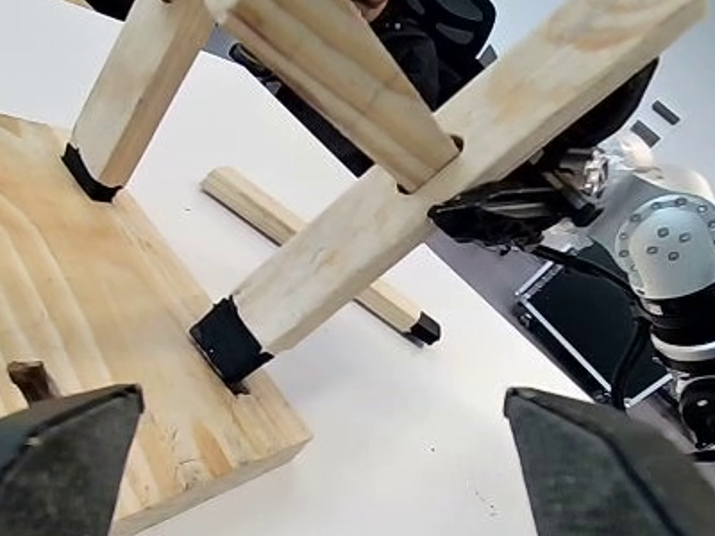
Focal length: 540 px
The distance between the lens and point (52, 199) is 27.0 cm.
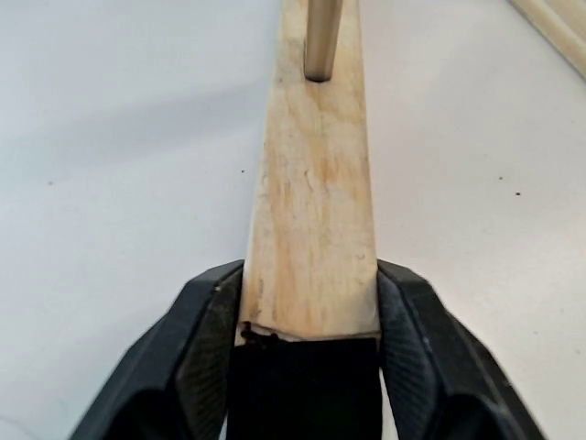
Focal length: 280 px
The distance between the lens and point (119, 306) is 9.9 cm.
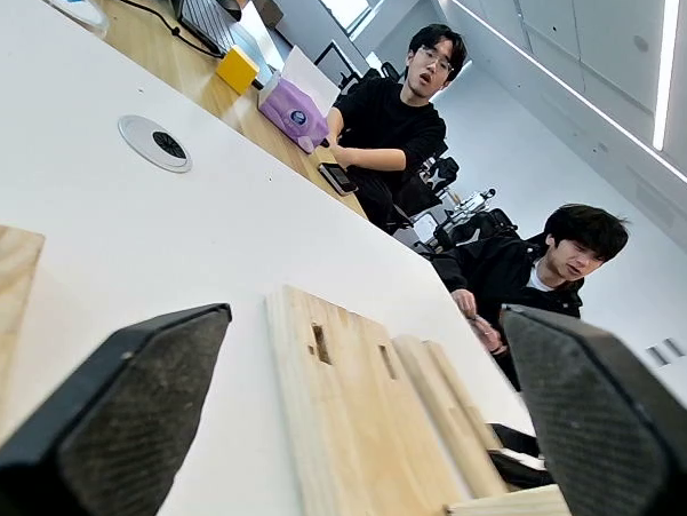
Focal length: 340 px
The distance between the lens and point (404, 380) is 32.8 cm.
